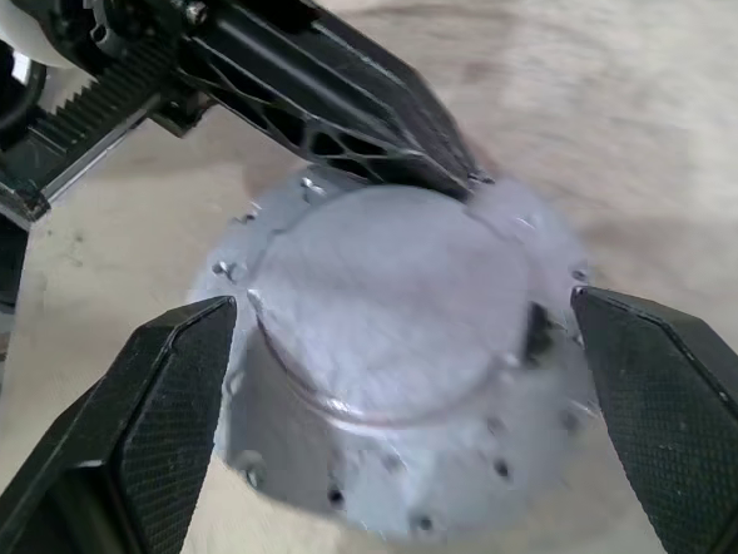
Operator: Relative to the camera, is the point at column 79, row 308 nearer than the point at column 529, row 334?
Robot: No
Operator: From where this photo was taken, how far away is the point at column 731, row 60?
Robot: Roughly 16.7 cm
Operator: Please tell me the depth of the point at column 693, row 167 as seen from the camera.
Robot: Roughly 15.1 cm
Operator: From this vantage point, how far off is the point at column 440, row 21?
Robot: Roughly 19.8 cm
